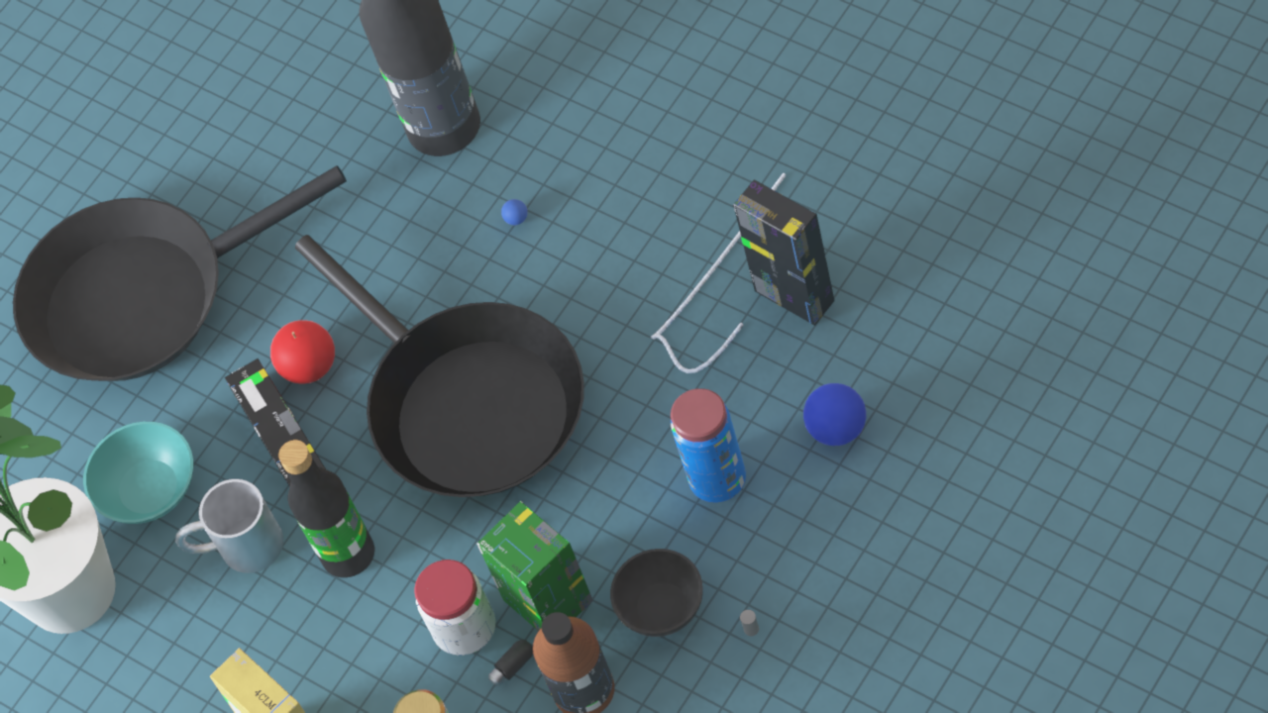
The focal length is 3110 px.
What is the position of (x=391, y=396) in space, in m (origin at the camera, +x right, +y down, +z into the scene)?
(-0.265, 0.044, 3.405)

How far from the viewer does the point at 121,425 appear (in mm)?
3466

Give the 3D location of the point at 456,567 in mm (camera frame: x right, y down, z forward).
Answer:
(-183, 217, 3196)

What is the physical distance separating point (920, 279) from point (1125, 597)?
0.44m

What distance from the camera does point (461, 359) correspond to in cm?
343.2

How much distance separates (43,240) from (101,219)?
7.1 centimetres

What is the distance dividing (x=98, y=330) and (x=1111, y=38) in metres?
1.19

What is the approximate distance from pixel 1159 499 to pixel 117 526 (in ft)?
3.69

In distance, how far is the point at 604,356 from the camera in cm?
340.9

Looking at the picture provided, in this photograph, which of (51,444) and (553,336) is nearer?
(51,444)

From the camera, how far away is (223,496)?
3326mm

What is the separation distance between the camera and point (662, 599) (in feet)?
10.66

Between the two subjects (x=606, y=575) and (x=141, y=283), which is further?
(x=141, y=283)

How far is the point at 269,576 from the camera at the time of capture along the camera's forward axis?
3.34 m

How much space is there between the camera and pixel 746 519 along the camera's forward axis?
3.28 meters

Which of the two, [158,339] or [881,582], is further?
[158,339]

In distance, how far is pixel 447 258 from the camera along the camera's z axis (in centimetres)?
350.5

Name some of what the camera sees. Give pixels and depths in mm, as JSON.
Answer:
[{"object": "bottle", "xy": [573, 664], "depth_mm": 3101}, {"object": "plug", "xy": [511, 662], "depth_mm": 3221}]
